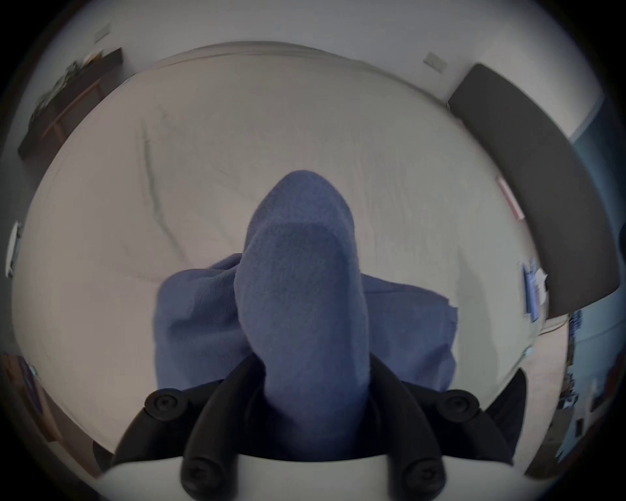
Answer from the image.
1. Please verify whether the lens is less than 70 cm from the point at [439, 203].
yes
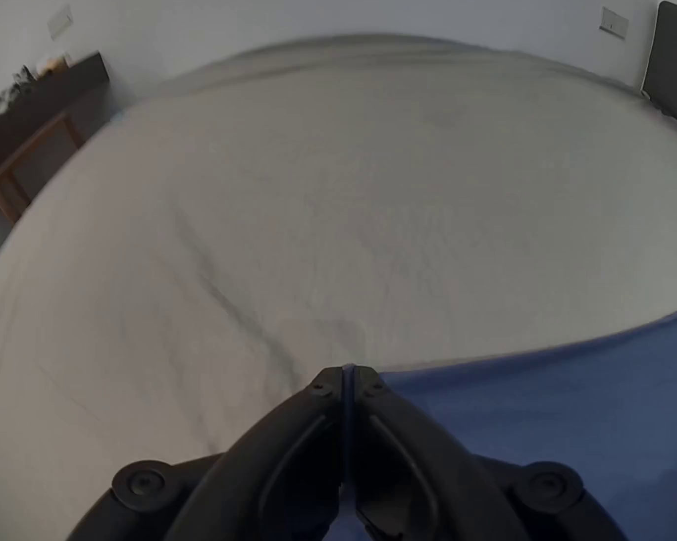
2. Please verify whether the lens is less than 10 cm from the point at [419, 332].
no
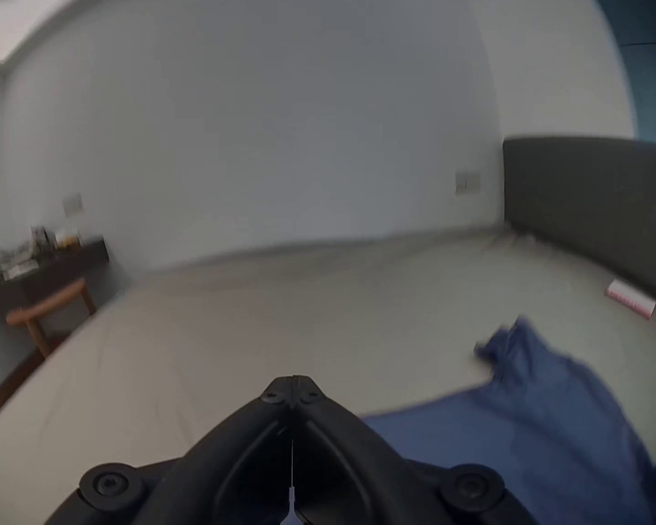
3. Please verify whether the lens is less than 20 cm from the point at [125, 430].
no
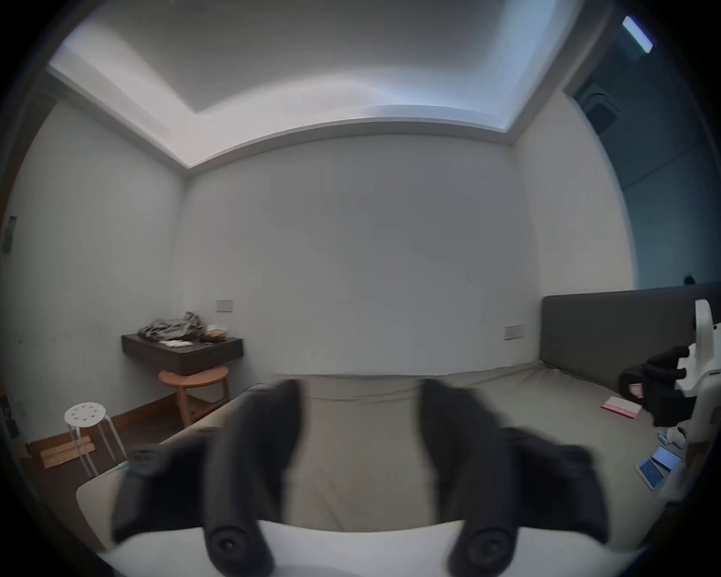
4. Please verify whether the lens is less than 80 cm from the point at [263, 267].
no
